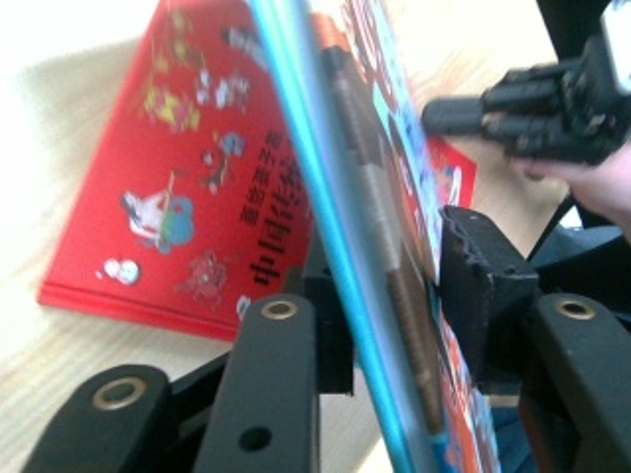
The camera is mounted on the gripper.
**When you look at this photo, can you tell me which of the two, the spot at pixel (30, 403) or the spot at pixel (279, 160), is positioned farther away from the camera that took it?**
spot at pixel (279, 160)

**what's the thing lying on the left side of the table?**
It's a red book with small cartoon-like figures and Chinese characters on the cover.

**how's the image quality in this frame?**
It's soft and a bit blurry, with the upper left washed out by bright light.

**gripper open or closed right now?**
Closed on something

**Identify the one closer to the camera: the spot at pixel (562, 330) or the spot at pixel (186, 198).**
spot at pixel (562, 330)

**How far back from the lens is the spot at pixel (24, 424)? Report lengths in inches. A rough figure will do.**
7

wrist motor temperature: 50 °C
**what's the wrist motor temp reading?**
50 °C

